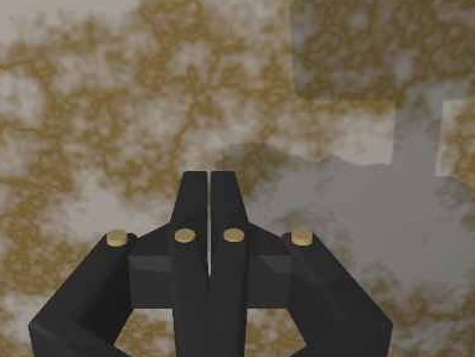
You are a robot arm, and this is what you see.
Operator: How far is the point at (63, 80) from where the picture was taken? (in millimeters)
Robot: 172 millimeters
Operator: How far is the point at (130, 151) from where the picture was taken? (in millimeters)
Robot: 188 millimeters
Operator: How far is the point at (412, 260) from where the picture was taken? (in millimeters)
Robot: 225 millimeters
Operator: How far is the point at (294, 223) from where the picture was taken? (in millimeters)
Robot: 211 millimeters
